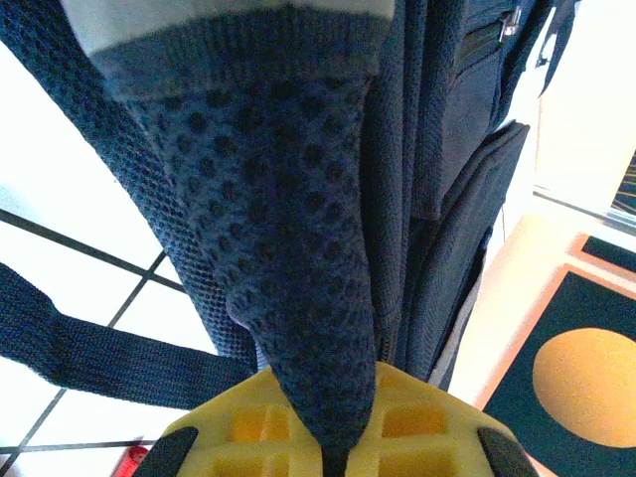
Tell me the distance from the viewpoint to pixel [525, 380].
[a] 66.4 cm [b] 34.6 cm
a

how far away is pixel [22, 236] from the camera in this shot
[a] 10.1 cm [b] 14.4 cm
b

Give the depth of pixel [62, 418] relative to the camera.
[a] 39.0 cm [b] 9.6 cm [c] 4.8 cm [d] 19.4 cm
d

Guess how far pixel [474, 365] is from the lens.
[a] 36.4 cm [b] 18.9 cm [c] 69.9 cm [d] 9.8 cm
c

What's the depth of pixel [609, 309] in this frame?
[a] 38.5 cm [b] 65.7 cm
b

